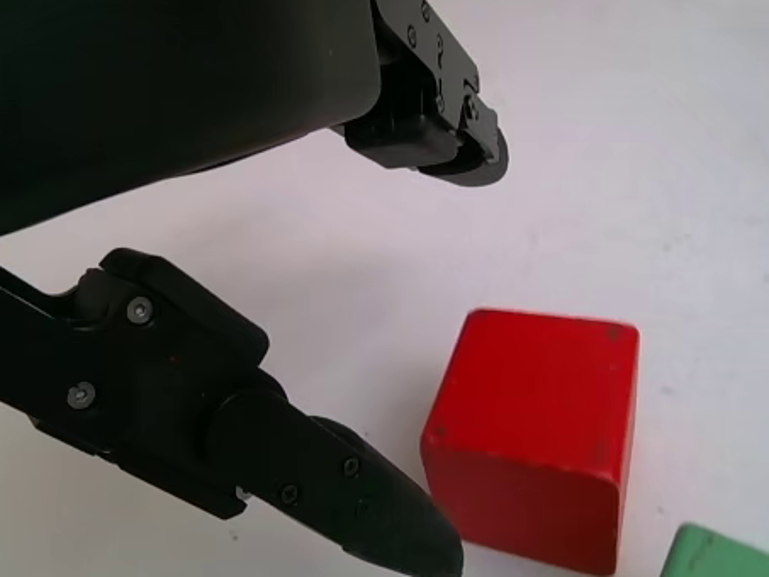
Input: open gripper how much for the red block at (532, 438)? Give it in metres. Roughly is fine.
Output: Around 0.05 m, I'd say.
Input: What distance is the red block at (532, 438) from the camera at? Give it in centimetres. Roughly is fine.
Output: 16 cm, roughly.
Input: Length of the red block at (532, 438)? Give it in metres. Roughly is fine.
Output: That's around 0.07 m.
